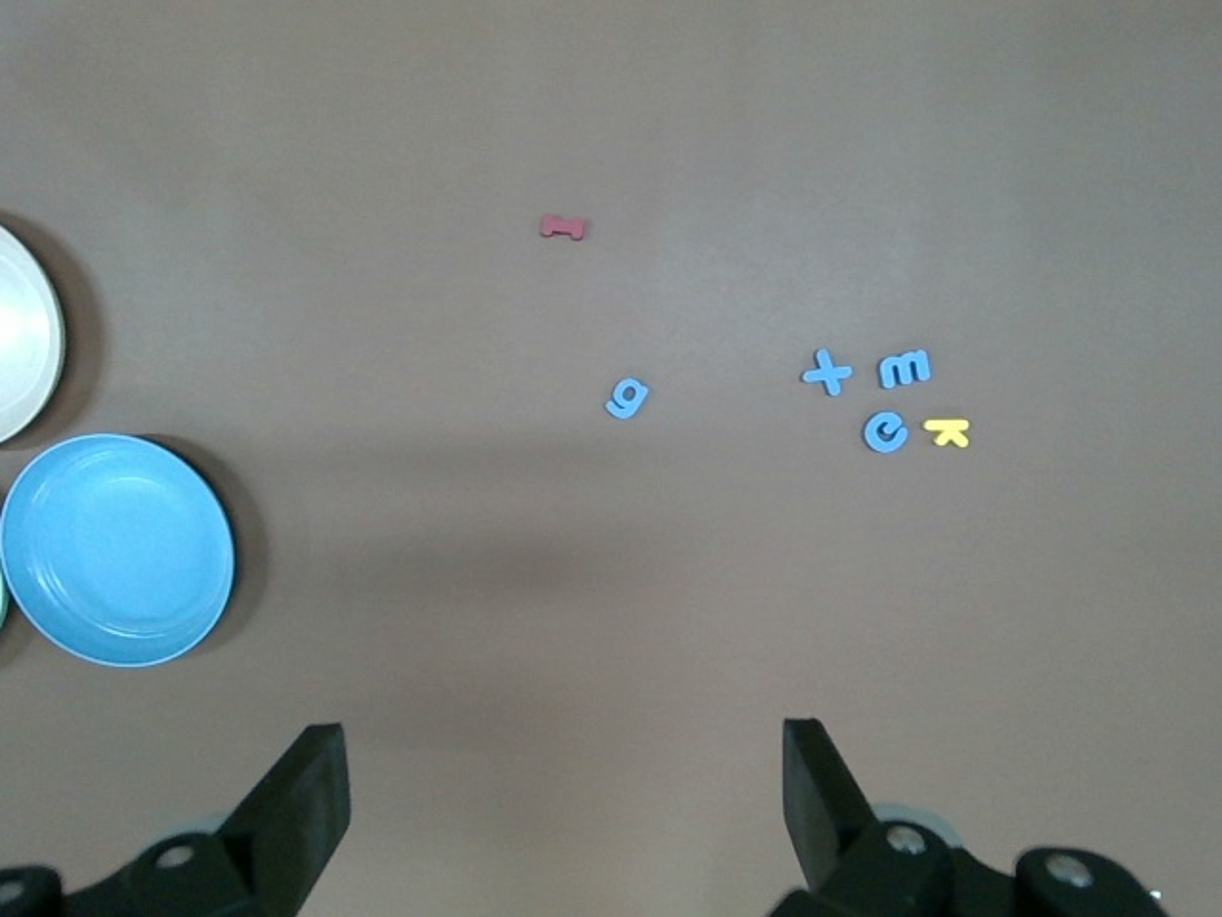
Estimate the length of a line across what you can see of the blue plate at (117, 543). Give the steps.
Actual span ≈ 19.6 cm
Edges: (117, 436), (117, 665)
Apparent span = 665 - 436 = 229 px
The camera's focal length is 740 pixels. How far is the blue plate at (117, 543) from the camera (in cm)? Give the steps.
Depth = focal length * actual span / apparent span = 740 * 19.6 / 229 = 63.3 cm
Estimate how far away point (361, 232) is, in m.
0.588
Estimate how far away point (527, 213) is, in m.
0.578
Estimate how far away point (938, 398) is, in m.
0.581
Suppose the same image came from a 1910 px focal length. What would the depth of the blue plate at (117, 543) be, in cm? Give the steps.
Depth = focal length * actual span / apparent span = 1910 * 19.6 / 229 = 163.5 cm
